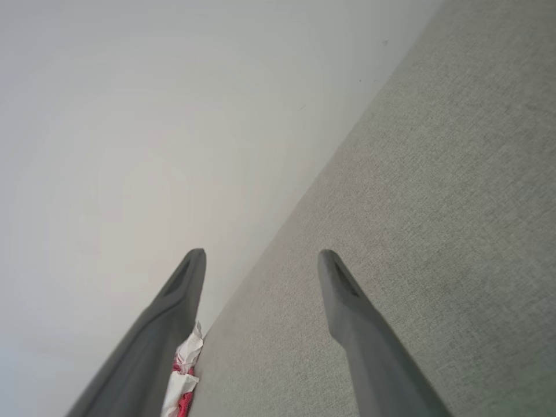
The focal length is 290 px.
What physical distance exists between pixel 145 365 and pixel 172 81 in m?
0.506

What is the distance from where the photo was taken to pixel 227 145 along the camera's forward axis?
1.787 feet

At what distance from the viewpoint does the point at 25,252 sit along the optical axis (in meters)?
0.641

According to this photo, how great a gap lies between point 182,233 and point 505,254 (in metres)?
0.604

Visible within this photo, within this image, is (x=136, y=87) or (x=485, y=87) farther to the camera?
(x=136, y=87)

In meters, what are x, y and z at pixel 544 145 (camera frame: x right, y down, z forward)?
(0.131, -0.031, 0.146)

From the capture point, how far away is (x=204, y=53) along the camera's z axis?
0.458 metres

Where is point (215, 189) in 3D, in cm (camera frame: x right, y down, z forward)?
(-13.3, -3.8, 59.4)

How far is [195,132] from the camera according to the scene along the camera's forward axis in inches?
20.73

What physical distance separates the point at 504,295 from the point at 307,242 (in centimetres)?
19.1

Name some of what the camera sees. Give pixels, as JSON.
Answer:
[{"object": "garment", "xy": [185, 370]}]

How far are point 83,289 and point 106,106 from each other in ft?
1.658

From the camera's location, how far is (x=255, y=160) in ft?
1.851

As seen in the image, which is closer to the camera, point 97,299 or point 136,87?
point 136,87

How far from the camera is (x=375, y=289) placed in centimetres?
20.3

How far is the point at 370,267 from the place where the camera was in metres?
0.215

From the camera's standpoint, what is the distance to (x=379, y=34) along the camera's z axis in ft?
1.500

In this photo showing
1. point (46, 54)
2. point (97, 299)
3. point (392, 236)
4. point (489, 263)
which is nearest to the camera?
point (489, 263)
